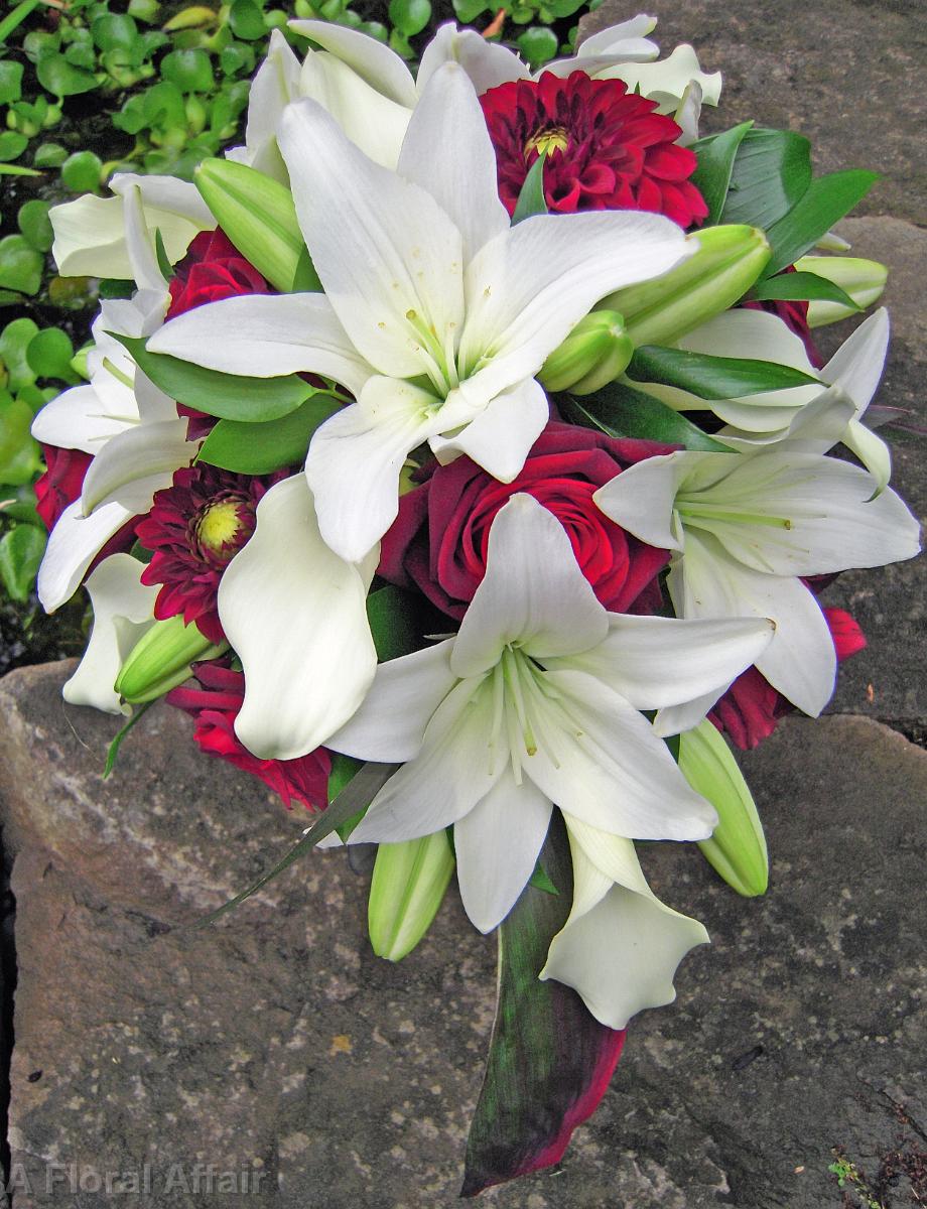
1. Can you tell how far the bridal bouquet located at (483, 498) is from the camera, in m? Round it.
approx. 0.41 m
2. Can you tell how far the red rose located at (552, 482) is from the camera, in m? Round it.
approx. 0.41 m
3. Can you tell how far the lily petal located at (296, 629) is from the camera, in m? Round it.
approx. 0.42 m
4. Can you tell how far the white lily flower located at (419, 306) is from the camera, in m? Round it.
approx. 0.44 m
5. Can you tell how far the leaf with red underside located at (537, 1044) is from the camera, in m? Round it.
approx. 0.50 m
